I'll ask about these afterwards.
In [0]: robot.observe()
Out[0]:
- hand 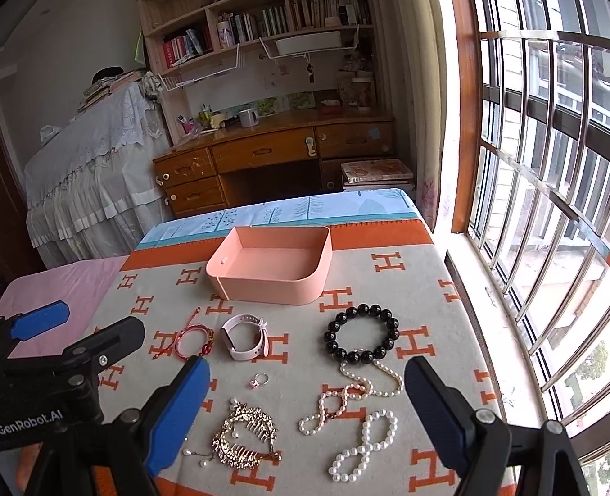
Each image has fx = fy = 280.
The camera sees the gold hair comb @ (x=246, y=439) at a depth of 0.229 m.
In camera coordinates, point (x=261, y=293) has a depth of 0.375 m.
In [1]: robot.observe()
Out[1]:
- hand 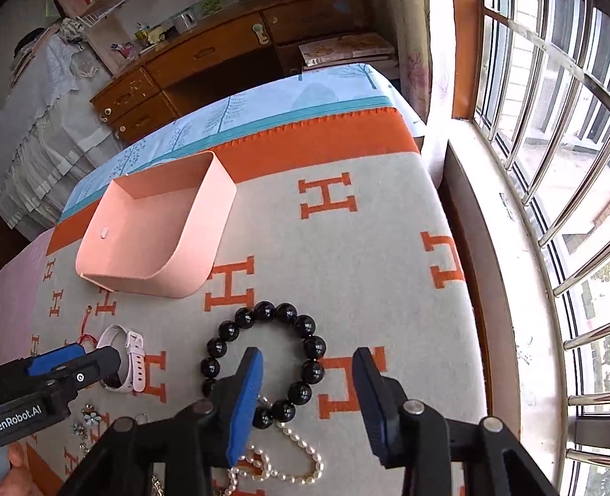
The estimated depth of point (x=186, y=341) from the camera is 0.198 m.
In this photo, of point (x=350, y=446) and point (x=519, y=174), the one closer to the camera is point (x=350, y=446).
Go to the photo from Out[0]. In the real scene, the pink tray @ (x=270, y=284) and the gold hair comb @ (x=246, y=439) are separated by 0.196 m, point to point.
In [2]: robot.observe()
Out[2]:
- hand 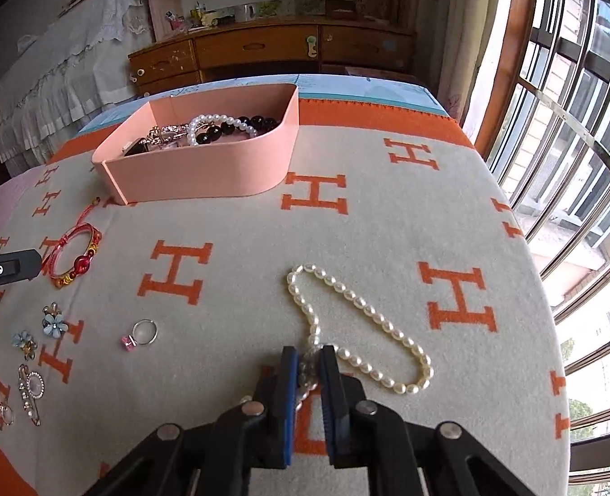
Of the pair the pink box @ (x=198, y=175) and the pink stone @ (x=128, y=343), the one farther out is the pink box.
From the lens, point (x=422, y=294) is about 0.144 m away.
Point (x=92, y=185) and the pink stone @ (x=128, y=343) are 0.218 m apart.
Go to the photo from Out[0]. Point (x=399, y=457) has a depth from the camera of 0.190 m.
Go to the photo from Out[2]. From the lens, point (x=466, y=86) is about 0.476 m away.
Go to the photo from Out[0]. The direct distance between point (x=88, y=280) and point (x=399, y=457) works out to 1.082 m.
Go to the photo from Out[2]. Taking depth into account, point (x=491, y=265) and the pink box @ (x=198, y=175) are 0.212 m apart.
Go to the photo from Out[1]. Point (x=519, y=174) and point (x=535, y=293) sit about 0.319 m from each other.
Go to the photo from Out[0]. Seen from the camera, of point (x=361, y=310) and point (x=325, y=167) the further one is point (x=325, y=167).
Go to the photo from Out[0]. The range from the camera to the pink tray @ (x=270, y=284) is 0.357 m.
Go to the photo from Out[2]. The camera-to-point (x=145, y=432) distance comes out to 0.098 m.
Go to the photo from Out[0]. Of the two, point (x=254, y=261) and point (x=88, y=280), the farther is point (x=88, y=280).
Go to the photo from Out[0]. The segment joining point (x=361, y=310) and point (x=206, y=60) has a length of 1.565 m.
